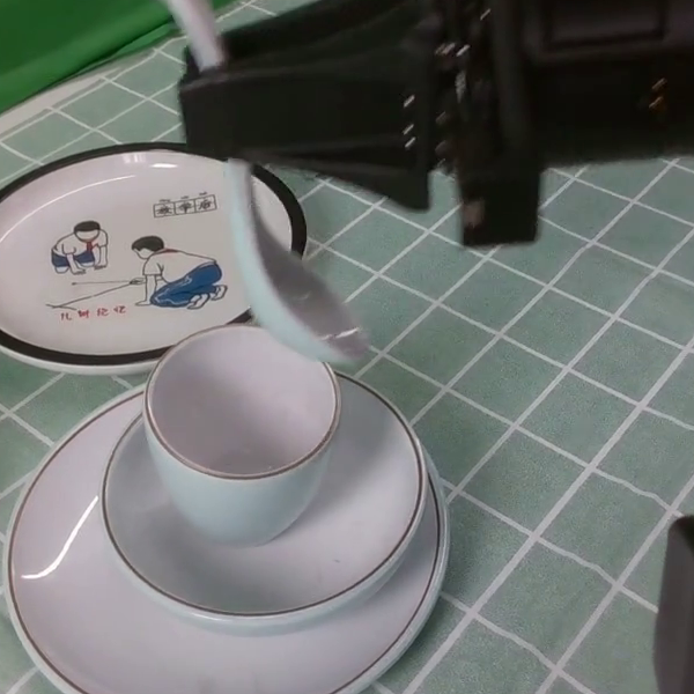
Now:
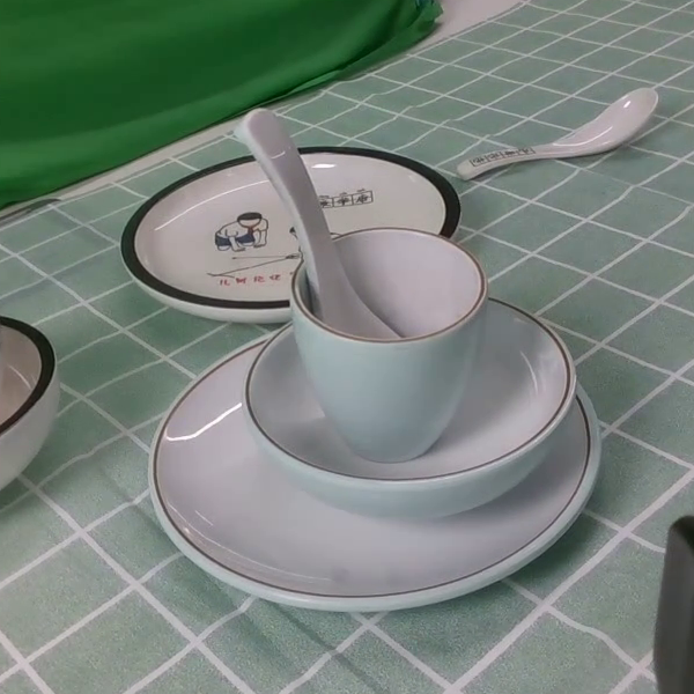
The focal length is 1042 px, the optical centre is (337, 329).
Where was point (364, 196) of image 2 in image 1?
[207, 201]
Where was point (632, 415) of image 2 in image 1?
[475, 474]
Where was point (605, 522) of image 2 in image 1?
[455, 602]
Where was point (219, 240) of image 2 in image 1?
[56, 258]
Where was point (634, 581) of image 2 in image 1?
[481, 671]
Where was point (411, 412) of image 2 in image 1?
[270, 518]
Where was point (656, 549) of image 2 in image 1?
[500, 633]
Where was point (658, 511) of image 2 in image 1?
[502, 587]
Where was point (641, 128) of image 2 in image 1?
hidden
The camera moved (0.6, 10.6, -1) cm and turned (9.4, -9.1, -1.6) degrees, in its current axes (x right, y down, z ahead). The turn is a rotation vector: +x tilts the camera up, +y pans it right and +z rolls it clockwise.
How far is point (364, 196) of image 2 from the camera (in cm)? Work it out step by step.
In image 1: (207, 201)
Lens distortion: small
With the camera's turn undone = (207, 201) rotated by (-9.4, 9.1, 1.6) degrees = (375, 372)
Shift in y = 372 − 196 = 176 px
Pixels from centre = 372 − 329 = 43 px
Depth = (focal length × move down − pixels from centre × move ahead) / shift = (1042 × 10.6 − 43 × (-1)) / 176 = (11045.2 − (-43)) / 176 = 11088.2 / 176 = 63.0 cm
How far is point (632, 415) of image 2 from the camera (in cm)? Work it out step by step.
In image 1: (475, 474)
Lens distortion: small
With the camera's turn undone = (475, 474) rotated by (-9.4, 9.1, 1.6) degrees = (651, 669)
Shift in y = 669 − 415 = 254 px
Pixels from centre = 669 − 329 = 340 px
Depth = (focal length × move down − pixels from centre × move ahead) / shift = (1042 × 10.6 − 340 × (-1)) / 254 = (11045.2 − (-340)) / 254 = 11385.2 / 254 = 44.8 cm
